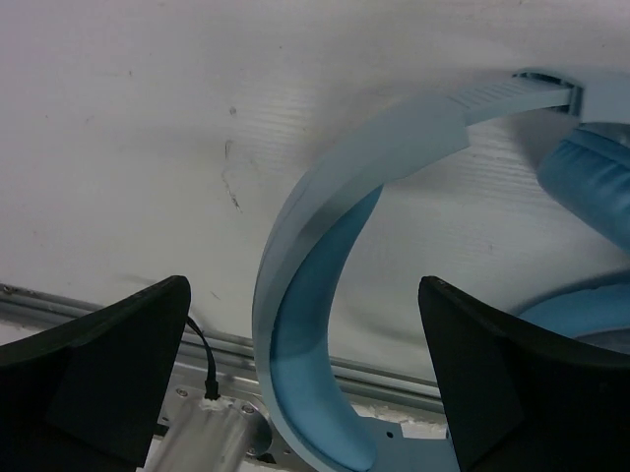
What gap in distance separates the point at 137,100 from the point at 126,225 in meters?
0.09

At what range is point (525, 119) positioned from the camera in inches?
7.14

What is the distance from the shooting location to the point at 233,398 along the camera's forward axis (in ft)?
1.03

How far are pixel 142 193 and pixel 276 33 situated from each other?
0.449 feet

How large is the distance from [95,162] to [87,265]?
9.5 cm

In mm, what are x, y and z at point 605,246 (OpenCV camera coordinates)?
(153, 3, 202)

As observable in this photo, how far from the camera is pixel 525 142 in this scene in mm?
186

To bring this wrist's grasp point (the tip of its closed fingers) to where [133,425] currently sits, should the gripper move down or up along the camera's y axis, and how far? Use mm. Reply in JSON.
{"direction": "down", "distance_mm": 35}

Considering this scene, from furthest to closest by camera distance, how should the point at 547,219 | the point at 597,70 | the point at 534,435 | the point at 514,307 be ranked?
the point at 514,307
the point at 547,219
the point at 597,70
the point at 534,435

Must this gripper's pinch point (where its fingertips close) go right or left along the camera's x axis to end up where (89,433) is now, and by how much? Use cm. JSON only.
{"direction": "left", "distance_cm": 4.6}

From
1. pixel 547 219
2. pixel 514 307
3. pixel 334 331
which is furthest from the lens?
pixel 334 331

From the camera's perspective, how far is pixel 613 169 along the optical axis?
0.12 metres

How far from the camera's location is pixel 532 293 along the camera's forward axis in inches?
8.88

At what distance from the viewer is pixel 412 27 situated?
17.4 cm

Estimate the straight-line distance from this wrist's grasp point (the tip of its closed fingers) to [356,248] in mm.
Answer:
94

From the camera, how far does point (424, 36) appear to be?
17.5cm

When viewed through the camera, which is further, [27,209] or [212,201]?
[27,209]

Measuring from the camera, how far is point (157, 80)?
214 mm

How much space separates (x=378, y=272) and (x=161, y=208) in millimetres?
150

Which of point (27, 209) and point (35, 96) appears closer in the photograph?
point (35, 96)

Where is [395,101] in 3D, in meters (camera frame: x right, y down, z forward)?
(0.039, -0.070, 0.191)

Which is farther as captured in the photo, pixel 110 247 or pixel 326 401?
pixel 110 247

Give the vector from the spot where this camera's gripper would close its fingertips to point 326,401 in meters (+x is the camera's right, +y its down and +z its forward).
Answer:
(0.010, 0.055, 0.021)

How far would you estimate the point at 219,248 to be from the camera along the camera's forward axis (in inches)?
10.36

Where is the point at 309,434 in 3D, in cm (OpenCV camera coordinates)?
(-0.4, 8.6, 17.0)

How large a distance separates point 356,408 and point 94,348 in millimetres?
251
